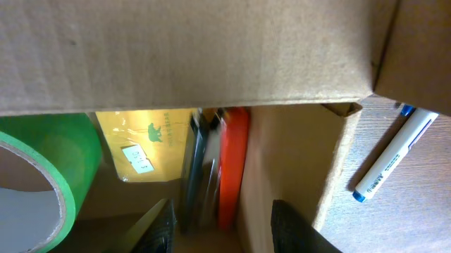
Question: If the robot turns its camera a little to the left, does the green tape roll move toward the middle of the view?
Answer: yes

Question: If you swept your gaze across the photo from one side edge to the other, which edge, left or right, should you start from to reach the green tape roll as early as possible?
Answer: left

